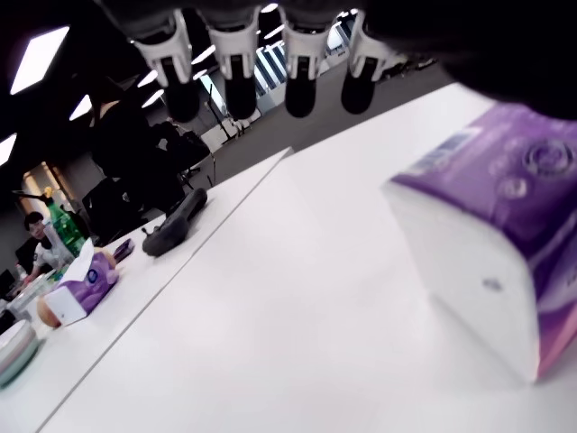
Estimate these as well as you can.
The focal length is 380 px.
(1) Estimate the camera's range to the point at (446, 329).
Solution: 159 mm
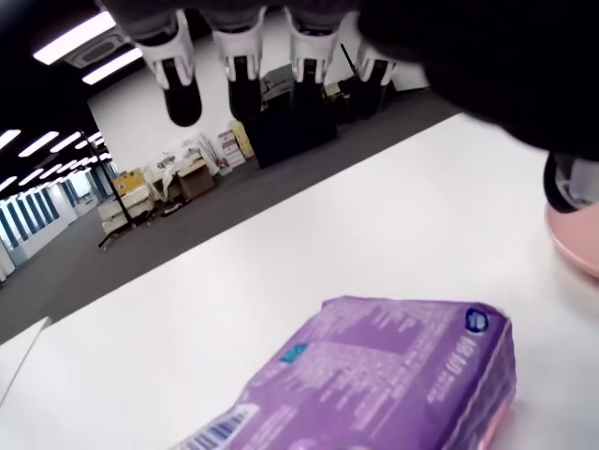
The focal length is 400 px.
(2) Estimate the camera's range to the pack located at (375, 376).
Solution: 116 mm
